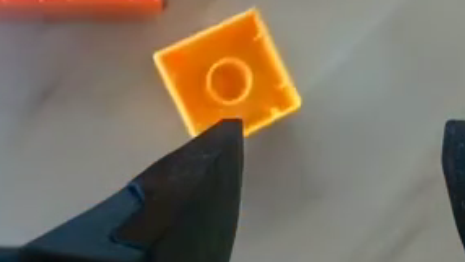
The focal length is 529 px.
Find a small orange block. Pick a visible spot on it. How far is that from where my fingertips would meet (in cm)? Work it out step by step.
Where the fingertips would meet: at (353, 147), depth ≈ 11.0 cm
Small orange block: at (228, 77), depth ≈ 15.4 cm
Ahead = object depth - fingertip depth = 15.4 - 11.0 = 4.4 cm
Right of the fingertips ≈ -3.2 cm
Down from the fingertips ≈ -1.3 cm
Distance = √(ahead² + right² + down²) = √(4.4² + (-3.2)² + (-1.3)²) = 5.6 cm
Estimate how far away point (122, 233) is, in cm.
6.1
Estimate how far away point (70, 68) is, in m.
0.161
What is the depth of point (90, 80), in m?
0.163
